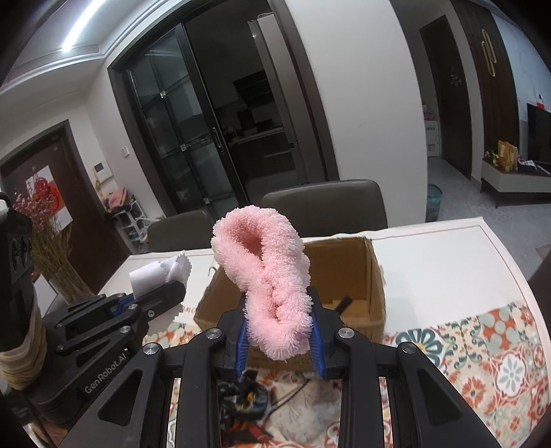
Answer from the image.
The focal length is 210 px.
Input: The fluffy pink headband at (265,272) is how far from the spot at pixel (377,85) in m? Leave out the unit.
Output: 1.246
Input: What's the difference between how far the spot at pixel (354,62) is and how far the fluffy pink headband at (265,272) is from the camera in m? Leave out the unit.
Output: 0.692
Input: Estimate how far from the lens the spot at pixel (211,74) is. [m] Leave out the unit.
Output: 2.630
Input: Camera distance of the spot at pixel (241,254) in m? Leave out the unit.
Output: 0.108
